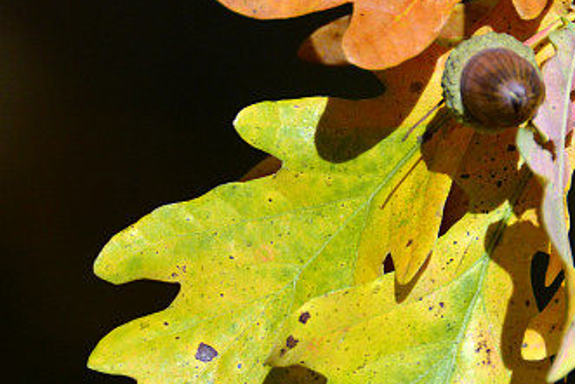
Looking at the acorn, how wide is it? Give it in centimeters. 1.7 cm.
